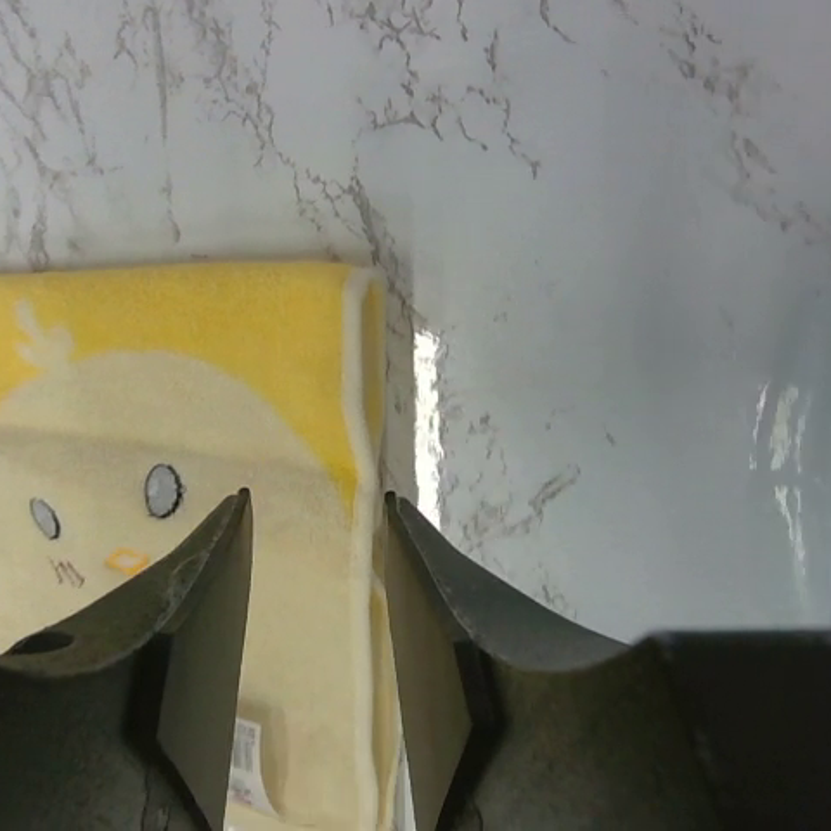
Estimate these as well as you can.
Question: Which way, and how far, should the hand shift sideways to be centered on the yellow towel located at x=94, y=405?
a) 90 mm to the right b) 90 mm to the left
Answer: b

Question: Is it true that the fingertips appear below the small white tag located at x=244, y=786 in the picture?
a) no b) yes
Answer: a

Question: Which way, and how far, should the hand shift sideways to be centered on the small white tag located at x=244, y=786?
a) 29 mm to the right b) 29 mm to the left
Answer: b

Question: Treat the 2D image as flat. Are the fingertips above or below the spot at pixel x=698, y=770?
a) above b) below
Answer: a

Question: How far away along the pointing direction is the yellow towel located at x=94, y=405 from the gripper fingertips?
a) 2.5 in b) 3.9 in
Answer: b

